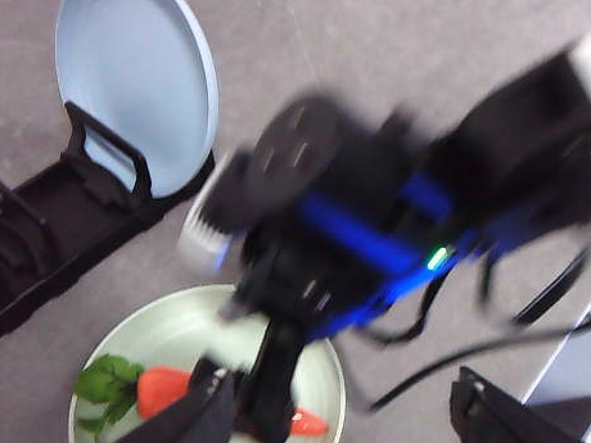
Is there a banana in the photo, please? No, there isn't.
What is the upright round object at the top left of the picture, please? A light blue plate
To get my fingers lined up with the carrot seen at (163, 389), which way and how far do I move sideways? Give it in cm. Round it. Answer in a sentence. The lateral move that lines the hand up with the carrot seen at (163, 389) is 13 cm left.
To line the tool tip up with the carrot seen at (163, 389), do you move up or down in the image? Answer in a sentence. To line up on the carrot seen at (163, 389), the camera view shows the gripper should go down.
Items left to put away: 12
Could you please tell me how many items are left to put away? 12 items
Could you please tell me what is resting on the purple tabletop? The surface is actually grey, and it has plates, a black rack and a robot arm on or above it.
how far do I still have to push forward to be even with the carrot seen at (163, 389)
Give it in cm. Round it. Answer in a sentence. In the gripper's forward direction, the gap from the tips to the carrot seen at (163, 389) measures 26 cm.
